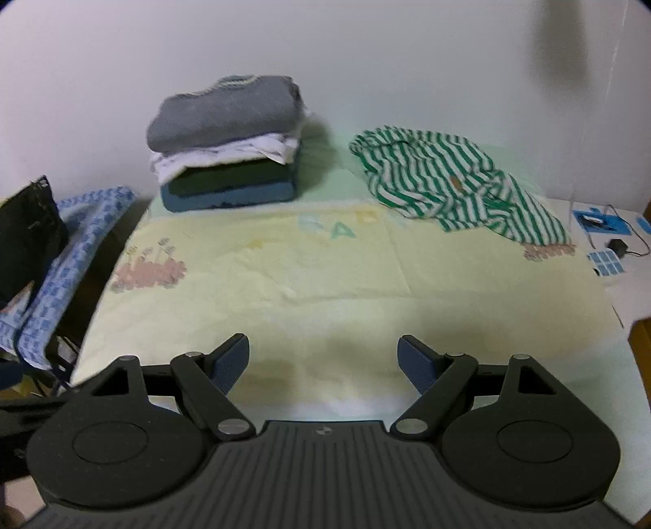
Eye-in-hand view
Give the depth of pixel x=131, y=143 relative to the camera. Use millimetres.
563 mm
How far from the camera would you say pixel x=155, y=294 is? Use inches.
13.9 in
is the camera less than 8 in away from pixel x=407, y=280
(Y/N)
N
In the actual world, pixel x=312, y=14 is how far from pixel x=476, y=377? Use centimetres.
59.8 cm
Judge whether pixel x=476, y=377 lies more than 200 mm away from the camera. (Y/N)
N
